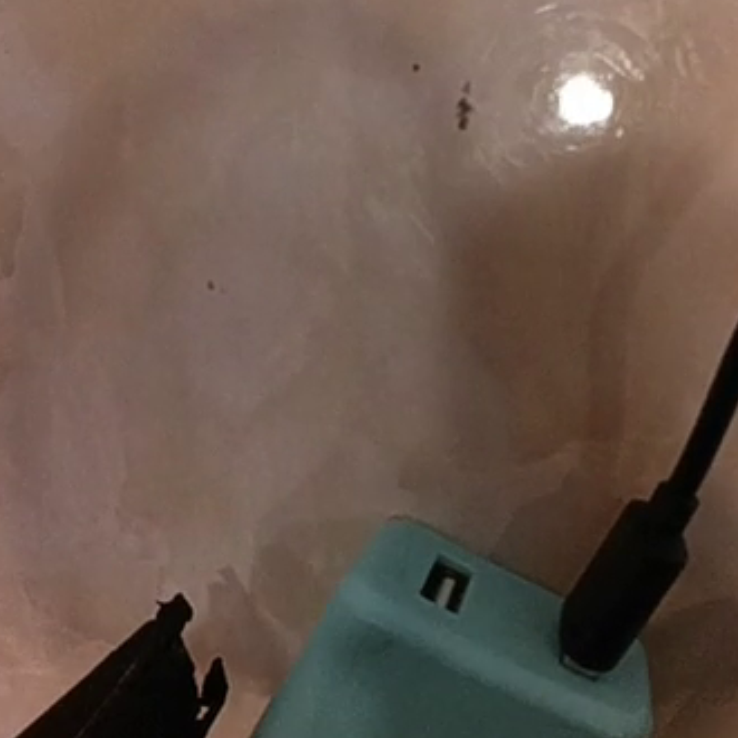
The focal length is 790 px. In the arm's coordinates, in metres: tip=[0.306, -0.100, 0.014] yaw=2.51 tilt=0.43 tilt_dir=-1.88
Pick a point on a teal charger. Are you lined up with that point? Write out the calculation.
Teal charger: at (443, 696)
Going straight down, the gripper lands at: (481, 660)
Gap right in the image ≈ -0.001 m
Gap up in the image ≈ 0.007 m, after correcting for the viewing angle (in raw pixels, the point is below the landing spot)
Image right, in the arm's axes = (cos(yaw), sin(yaw)) = (cos(2.51), sin(2.51)) = (-0.807, 0.590)
Image up, in the arm's axes = (-sin(yaw), cos(yaw)) = (-0.590, -0.807)
Move = gap right × image right + gap up × image up = -0.001 × (-0.807, 0.590) + 0.007 × (-0.590, -0.807) = (-0.003, -0.006) m
New position = tip + move = (0.306, -0.100) + (-0.003, -0.006) = (0.303, -0.106) m
Length of the move = √((-0.003)² + (-0.006)²) = 0.007 m
Lined up (within 0.02 m)? 0.007 < 0.02, so yes
